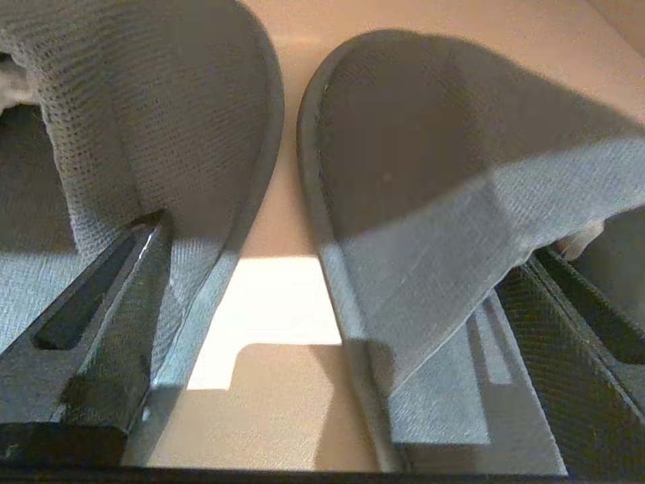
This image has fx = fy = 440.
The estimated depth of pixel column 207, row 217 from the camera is 5.1 in.
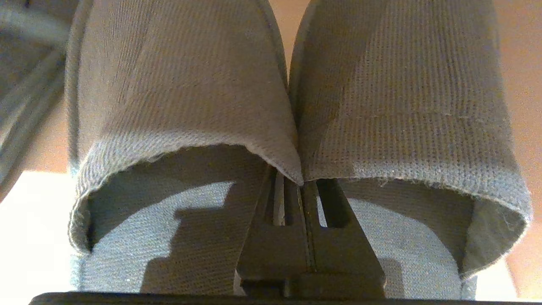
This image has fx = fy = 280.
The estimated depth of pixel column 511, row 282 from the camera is 10.9 in.
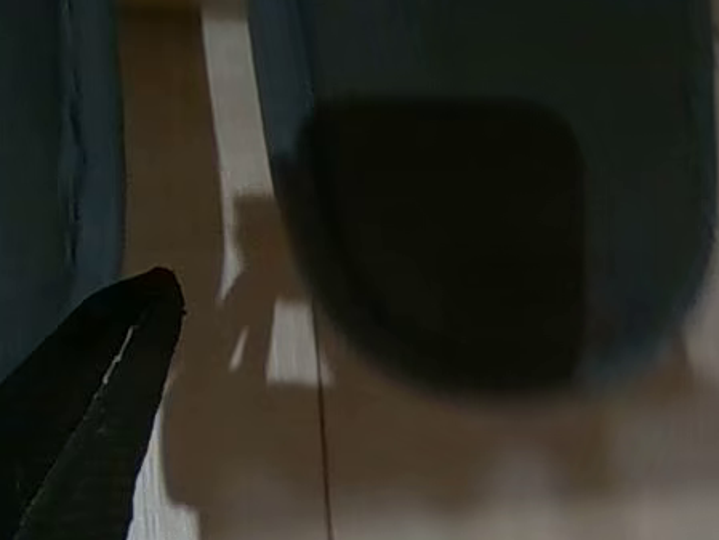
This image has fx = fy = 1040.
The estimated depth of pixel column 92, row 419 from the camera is 3.9 in.
